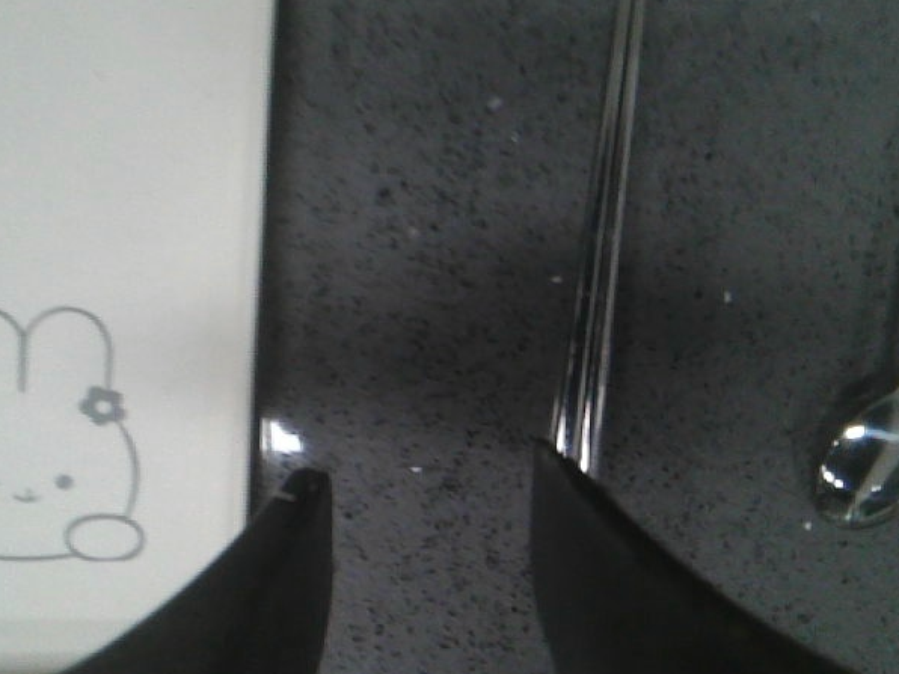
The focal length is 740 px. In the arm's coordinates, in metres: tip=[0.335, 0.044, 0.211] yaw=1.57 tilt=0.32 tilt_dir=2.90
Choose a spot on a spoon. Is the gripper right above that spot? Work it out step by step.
Spoon: at (865, 469)
Where the gripper would land: (410, 411)
Offset right in the picture ≈ 0.141 m
Offset up in the picture ≈ -0.024 m
Picture right, in the arm's axes = (cos(yaw), sin(yaw)) = (cos(1.57), sin(1.57)) = (0.001, 1.000)
Picture up, in the arm's axes = (-sin(yaw), cos(yaw)) = (-1.000, 0.001)
Move = offset right × picture right + offset up × picture up = 0.141 × (0.001, 1.000) + (-0.024) × (-1.000, 0.001) = (0.024, 0.141) m
New position = tip + move = (0.335, 0.044) + (0.024, 0.141) = (0.359, 0.185) m
Length of the move = √(0.024² + 0.141²) = 0.143 m
Lined up (within 0.02 m)? 0.143 ≥ 0.02, so no
